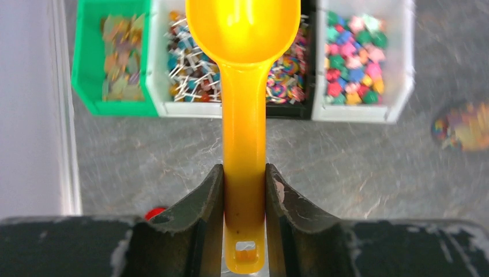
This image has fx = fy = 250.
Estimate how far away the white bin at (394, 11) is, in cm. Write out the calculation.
True size ≈ 12.2 cm
Edge pixels: (317, 59), (413, 62)
Size in pixels = √((413 - 317)² + (62 - 59)²) = 96 px
Distance from the camera = focal length × true size / size in pixels = 250 × 12.2 / 96 = 31.8 cm
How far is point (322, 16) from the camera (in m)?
0.335
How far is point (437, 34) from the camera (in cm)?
39.0
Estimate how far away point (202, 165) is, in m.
0.421
